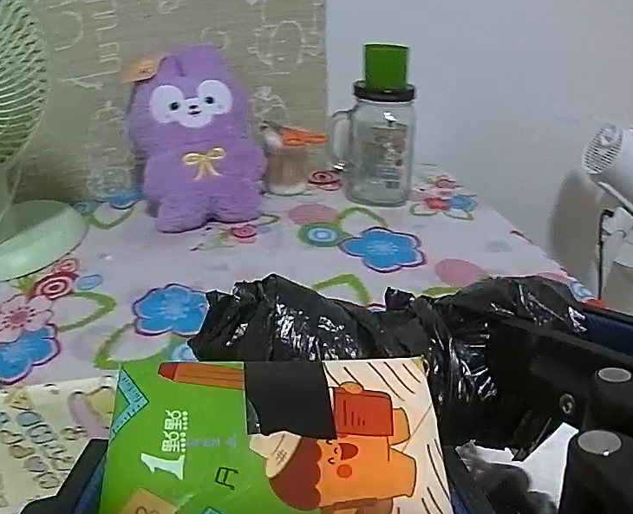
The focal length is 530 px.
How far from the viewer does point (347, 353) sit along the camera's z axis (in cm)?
14.1

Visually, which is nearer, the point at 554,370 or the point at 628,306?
the point at 554,370

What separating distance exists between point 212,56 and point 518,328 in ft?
1.939

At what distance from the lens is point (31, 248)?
1.698ft

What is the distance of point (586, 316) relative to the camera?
134 millimetres

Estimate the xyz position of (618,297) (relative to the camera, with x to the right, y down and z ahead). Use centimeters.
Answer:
(72.3, 7.9, 112.6)

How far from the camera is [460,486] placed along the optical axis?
0.097 m

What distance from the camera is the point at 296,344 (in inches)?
5.54

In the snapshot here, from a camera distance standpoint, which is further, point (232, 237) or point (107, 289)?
point (232, 237)

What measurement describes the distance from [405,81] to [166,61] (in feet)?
0.937

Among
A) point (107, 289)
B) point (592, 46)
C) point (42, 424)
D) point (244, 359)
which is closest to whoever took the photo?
point (244, 359)

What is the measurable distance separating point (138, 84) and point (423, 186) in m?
0.391

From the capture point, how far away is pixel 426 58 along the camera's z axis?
2.404ft

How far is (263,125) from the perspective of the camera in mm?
698

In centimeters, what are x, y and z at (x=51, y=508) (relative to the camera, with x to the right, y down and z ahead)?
(-4.8, 4.5, 8.1)

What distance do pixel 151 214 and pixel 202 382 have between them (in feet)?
1.809

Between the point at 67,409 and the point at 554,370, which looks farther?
the point at 67,409

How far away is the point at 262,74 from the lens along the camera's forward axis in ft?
2.225

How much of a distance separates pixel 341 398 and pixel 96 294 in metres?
0.421

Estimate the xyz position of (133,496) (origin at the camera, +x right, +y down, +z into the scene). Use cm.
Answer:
(-3.4, 4.5, 9.0)

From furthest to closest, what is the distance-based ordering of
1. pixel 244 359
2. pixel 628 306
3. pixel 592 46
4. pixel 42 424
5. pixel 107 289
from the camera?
pixel 628 306 → pixel 592 46 → pixel 107 289 → pixel 42 424 → pixel 244 359

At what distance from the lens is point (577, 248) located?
39.41 inches

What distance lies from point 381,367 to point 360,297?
0.354 metres
